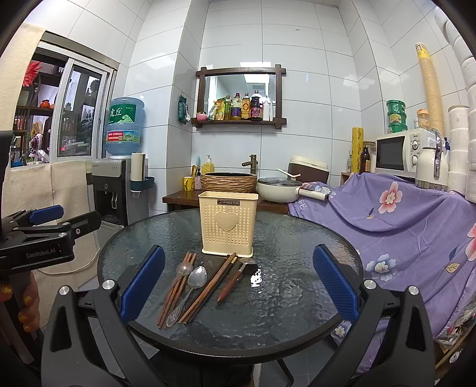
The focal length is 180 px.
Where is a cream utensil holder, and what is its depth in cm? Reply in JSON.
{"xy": [227, 214], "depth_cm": 43.3}
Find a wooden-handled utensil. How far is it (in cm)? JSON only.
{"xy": [247, 261], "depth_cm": 41.5}
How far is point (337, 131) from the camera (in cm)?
131.0
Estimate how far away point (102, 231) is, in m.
1.009
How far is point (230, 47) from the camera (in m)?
1.322
